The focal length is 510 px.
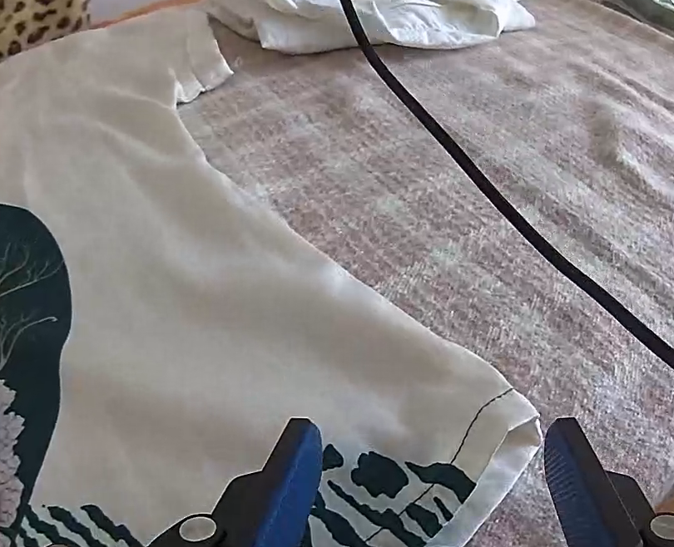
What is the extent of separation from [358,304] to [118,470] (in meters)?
0.091

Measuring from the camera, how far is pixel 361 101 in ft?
0.936

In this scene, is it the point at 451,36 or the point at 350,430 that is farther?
the point at 451,36

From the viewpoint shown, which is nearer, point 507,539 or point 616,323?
point 507,539

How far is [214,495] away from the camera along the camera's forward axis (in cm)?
12.6

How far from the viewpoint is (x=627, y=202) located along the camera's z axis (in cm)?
21.4

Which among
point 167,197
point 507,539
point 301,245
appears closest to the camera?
point 507,539

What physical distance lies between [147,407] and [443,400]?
0.089 metres

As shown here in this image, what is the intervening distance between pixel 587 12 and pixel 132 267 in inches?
18.68

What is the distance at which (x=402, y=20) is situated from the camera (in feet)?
1.069

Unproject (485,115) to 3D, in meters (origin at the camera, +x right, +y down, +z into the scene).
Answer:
(0.081, -0.090, 0.271)

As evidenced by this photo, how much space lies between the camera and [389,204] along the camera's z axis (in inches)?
8.62

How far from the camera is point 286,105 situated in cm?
29.2

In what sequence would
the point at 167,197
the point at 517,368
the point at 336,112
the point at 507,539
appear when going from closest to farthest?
the point at 507,539
the point at 517,368
the point at 167,197
the point at 336,112

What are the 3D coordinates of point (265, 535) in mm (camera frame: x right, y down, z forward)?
(-14, 46, 82)

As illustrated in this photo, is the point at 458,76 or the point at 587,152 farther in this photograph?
the point at 458,76

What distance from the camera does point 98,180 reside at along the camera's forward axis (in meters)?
0.238

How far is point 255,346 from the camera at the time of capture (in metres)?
0.158

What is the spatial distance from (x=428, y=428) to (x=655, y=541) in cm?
7.6

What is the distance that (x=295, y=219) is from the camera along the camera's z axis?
0.216 meters

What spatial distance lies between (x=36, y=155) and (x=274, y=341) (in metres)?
0.222

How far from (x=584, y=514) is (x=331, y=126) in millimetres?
234

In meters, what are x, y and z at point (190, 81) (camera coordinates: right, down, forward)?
(-0.097, -0.120, 0.301)
